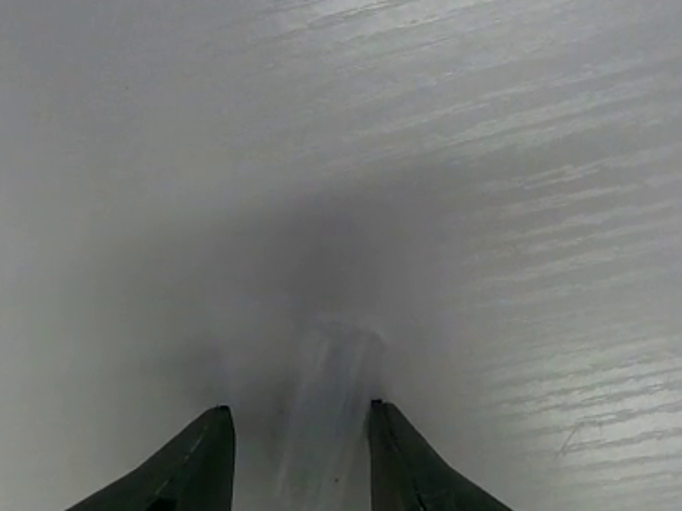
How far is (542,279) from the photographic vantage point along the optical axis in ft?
0.484

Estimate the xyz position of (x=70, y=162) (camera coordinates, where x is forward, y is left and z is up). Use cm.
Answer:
(14.8, 5.5, 1.9)

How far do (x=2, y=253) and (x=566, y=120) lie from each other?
11.9 cm

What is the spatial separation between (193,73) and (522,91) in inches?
2.50

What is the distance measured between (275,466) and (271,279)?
0.043 meters

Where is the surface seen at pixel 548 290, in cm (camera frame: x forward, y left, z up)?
(14.8, -4.2, -0.7)

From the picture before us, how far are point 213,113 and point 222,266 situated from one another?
3.1 cm

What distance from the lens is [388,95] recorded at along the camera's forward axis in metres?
0.143

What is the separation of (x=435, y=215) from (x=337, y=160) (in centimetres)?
2.2

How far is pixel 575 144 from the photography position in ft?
0.468

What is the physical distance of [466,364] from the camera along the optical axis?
0.151 meters

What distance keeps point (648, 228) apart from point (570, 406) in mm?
40

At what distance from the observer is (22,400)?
15.8 centimetres

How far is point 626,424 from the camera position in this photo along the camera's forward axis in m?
0.152

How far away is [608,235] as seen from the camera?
14.5 cm

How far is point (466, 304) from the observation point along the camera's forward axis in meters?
0.149

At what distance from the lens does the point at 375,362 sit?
0.499 ft

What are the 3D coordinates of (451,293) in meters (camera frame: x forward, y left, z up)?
(0.149, -0.023, -0.008)
